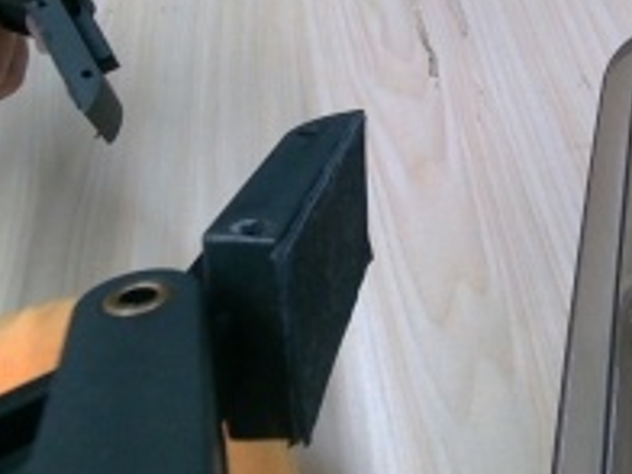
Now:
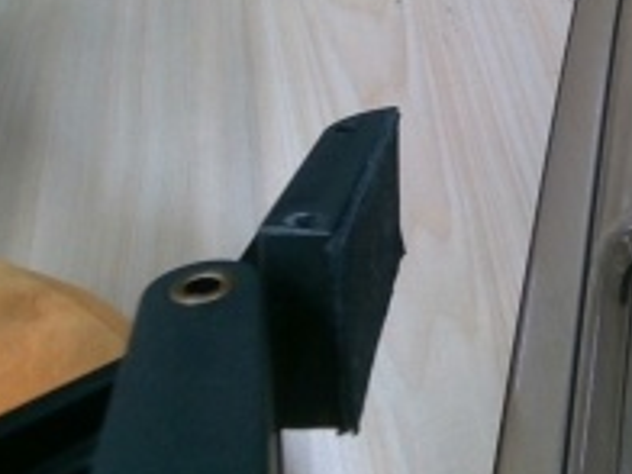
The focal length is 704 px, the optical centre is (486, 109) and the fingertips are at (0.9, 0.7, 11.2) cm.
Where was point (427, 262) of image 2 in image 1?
[469, 313]
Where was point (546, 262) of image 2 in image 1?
[586, 291]
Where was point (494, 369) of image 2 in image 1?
[530, 403]
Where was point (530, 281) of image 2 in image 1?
[575, 314]
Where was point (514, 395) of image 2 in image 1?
[564, 418]
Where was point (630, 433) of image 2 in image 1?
out of view
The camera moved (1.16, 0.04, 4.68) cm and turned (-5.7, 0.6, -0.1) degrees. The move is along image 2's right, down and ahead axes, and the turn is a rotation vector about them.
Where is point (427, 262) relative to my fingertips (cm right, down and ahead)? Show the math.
In image 1: (469, 313)
Lens distortion: small
Corrected for the turn = (469, 313) rotated by (5.7, -0.6, 0.1) degrees = (462, 239)
Shift in x = 462 - 427 = 35 px
Pixels from centre = 462 - 486 = -24 px
Depth = (focal length * move right - pixels from centre * move ahead) / shift = (704 * 1.16 - (-24) * 4.68) / 35 = (816.64 - (-112.32)) / 35 = 928.96 / 35 = 26.5 cm
Right of the camera = (x - centre x) * depth / focal length = (427 - 486) * 26.5 / 704 = -2.2 cm
Down from the camera = (y - centre y) * depth / focal length = (262 - 109) * 26.5 / 704 = 5.8 cm
From the fingertips = (right, down, depth) - fingertips = (-2.2, 5.8, 26.5) - (0.9, 0.7, 11.2) = (-3.1, 5.1, 15.3) cm
Would closing now pinch that exact spot? no
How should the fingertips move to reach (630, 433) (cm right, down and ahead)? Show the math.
In image 1: out of view, so can't triangulate
Estimated depth ~ 22.4 cm
Right of the camera = (x - centre x) * depth / focal length = (630 - 486) * 22.4 / 704 = 4.6 cm
Down from the camera = (y - centre y) * depth / focal length = (433 - 109) * 22.4 / 704 = 10.3 cm
From the fingertips = (right, down, depth) - fingertips = (4.6, 10.3, 22.4) - (0.9, 0.7, 11.2) = (3.7, 9.6, 11.2) cm
Would closing now pinch that exact spot? no
